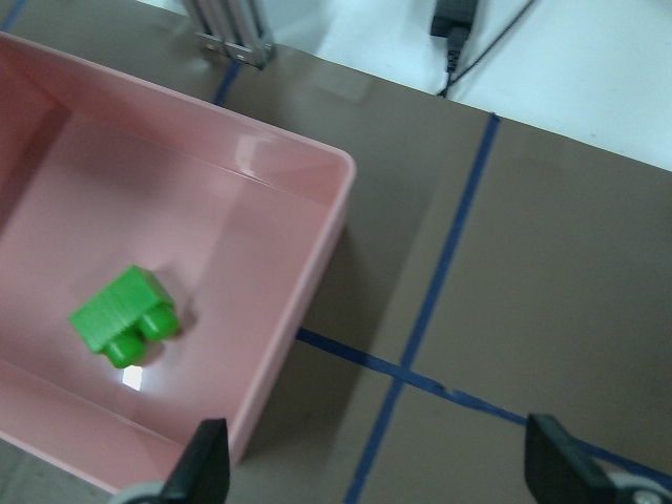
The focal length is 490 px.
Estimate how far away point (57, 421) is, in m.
0.331
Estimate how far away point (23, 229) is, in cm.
42.4
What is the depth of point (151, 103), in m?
0.361
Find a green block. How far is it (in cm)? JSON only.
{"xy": [133, 309], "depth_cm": 36.4}
